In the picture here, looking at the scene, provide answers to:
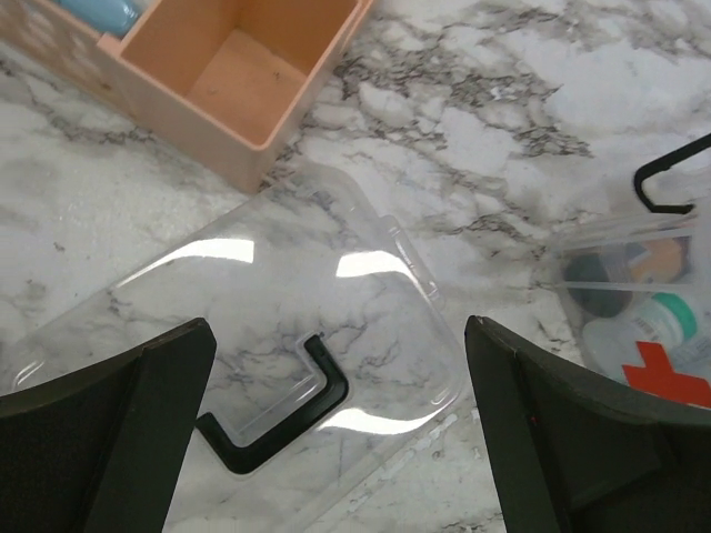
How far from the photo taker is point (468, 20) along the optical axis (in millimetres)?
300

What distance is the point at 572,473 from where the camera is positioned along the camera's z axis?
0.254 ft

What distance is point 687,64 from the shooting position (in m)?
0.355

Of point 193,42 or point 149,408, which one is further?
point 193,42

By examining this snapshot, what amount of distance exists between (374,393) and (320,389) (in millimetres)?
35

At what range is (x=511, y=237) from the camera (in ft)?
0.999

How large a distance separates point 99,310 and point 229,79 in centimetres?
14.8

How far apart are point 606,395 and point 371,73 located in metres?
0.253

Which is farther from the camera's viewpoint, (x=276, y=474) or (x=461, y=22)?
(x=461, y=22)

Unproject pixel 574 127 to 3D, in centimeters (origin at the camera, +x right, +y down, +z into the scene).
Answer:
(16.1, -10.8, 32.2)

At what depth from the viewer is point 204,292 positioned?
0.247m

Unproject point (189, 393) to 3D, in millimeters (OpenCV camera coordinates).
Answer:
(-50, 36, 128)

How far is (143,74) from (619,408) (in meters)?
0.180

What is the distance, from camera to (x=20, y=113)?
22.4cm

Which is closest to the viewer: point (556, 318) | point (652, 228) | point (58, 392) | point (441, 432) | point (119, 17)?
point (58, 392)

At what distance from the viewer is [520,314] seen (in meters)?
0.305

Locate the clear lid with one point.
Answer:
(278, 278)

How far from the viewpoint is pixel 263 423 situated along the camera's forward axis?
0.835ft

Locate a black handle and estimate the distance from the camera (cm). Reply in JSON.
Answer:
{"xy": [291, 426], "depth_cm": 23.6}
